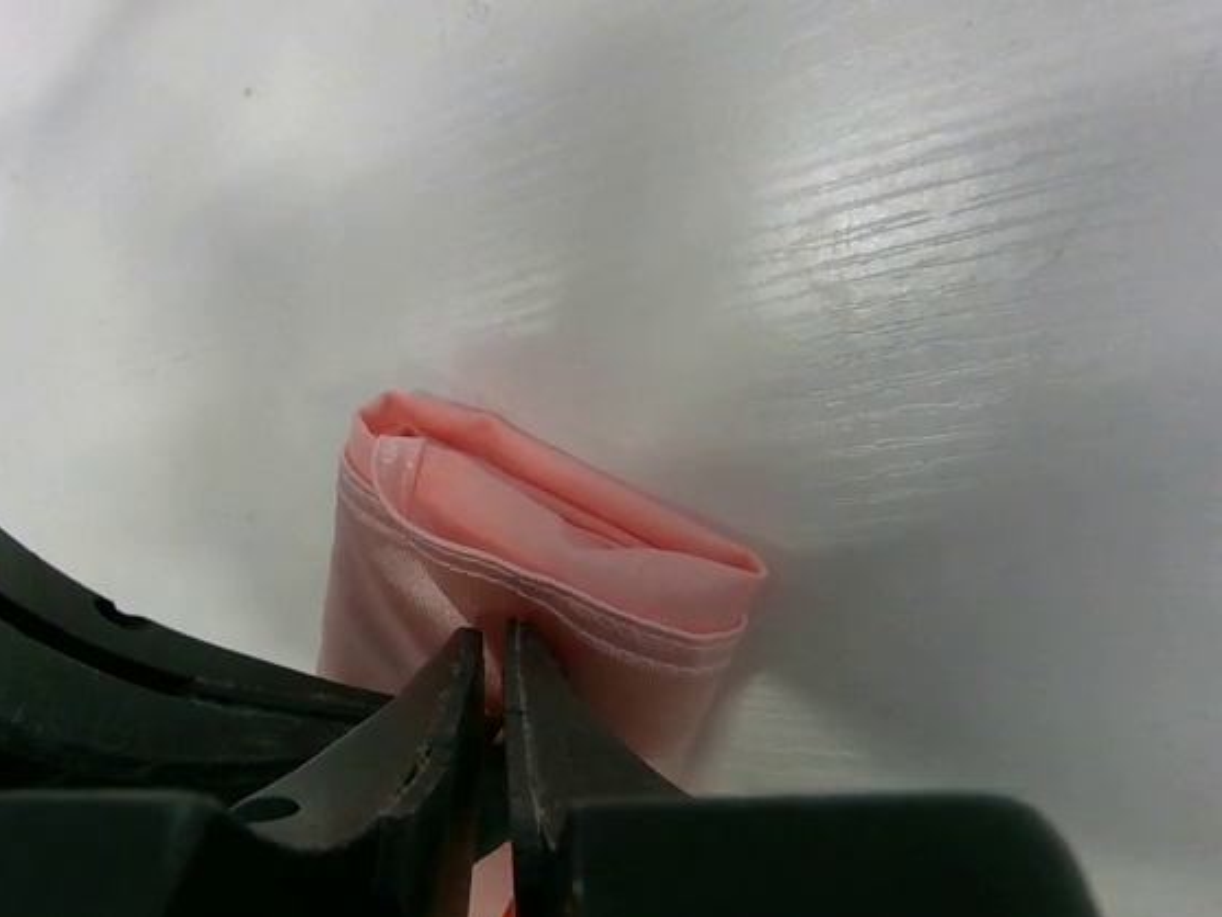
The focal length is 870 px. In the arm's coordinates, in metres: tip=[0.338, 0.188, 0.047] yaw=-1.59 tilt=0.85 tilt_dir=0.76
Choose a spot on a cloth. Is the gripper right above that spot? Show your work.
Cloth: at (468, 525)
Going straight down, the gripper lands at: (501, 641)
Error right in the image ≈ -0.007 m
Error up in the image ≈ 0.019 m
Image right, in the arm's axes = (cos(yaw), sin(yaw)) = (cos(-1.59), sin(-1.59)) = (-0.019, -1.000)
Image up, in the arm's axes = (-sin(yaw), cos(yaw)) = (1.000, -0.019)
Move = error right × image right + error up × image up = -0.007 × (-0.019, -1.000) + 0.019 × (1.000, -0.019) = (0.019, 0.007) m
Target = tip + move = (0.338, 0.188) + (0.019, 0.007) = (0.357, 0.195) m
Length of the move = √(0.019² + 0.007²) = 0.02025 m
Lined up (within 0.02 m)? 0.02025 ≥ 0.02, so no
